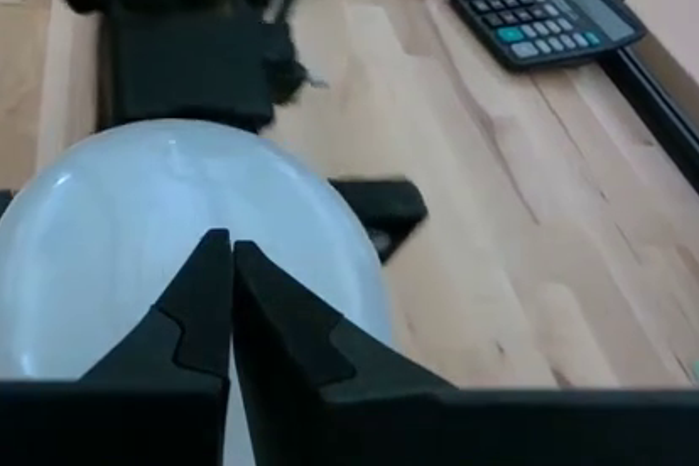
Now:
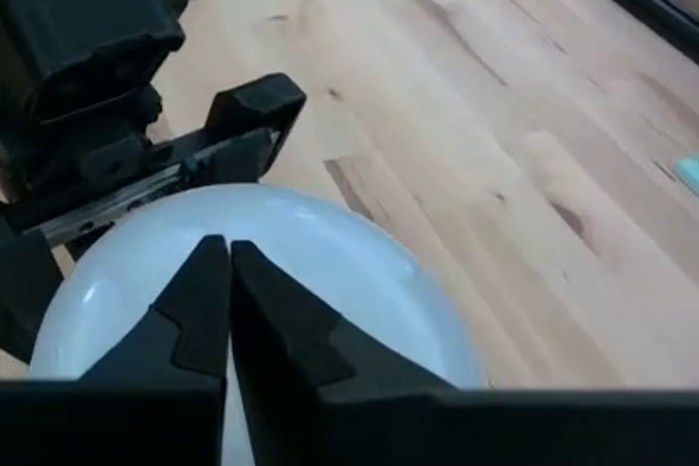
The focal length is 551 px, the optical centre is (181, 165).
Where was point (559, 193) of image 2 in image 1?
[564, 360]
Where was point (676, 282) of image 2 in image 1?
out of view
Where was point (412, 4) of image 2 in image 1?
[462, 107]
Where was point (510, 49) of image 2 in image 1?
[551, 184]
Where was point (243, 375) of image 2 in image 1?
on the gripper
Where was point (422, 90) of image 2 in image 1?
[448, 204]
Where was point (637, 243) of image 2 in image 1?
hidden
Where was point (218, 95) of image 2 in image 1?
moved
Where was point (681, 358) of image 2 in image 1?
out of view
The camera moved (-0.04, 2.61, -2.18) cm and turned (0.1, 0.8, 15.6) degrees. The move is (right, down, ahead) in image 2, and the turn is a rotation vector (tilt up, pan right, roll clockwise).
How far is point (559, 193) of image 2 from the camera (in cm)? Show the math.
Same point in image 1: (564, 360)
Lens distortion: small
Corrected for the turn = (564, 360) rotated by (-0.1, -0.8, -15.6) degrees = (591, 251)
Parallax in y = 251 − 193 = 58 px
Pixels from centre = 251 − 165 = 86 px
Depth = (focal length × move down − pixels from centre × move ahead) / parallax = (551 × 2.61 − 86 × (-2.18)) / 58 = (1438.11 − (-187.48)) / 58 = 1625.59 / 58 = 28.0 cm
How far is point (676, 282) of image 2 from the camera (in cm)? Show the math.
Same point in image 1: out of view, so can't triangulate
Depth by eye ≈ 26.0 cm
